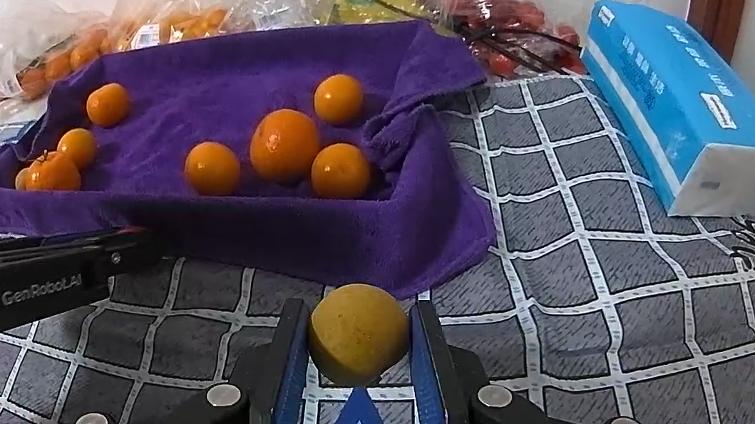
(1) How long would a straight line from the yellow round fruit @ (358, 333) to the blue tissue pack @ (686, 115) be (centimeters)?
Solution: 19.5 cm
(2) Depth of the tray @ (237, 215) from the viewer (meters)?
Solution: 0.200 m
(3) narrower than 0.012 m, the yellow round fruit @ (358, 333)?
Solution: no
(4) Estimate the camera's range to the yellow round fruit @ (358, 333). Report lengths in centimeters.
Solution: 10.5 cm
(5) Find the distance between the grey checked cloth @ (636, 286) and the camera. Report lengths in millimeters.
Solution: 162 mm
